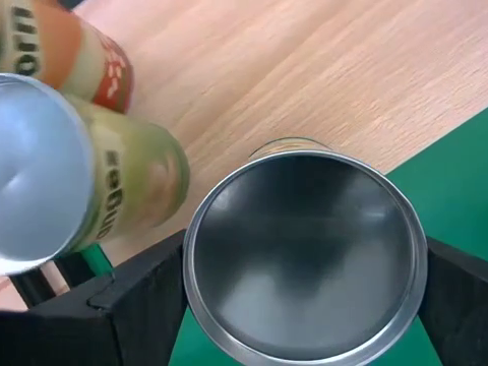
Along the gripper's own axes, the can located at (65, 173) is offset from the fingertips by 3.0 inches to the left, 0.9 inches up and 0.2 inches forward.
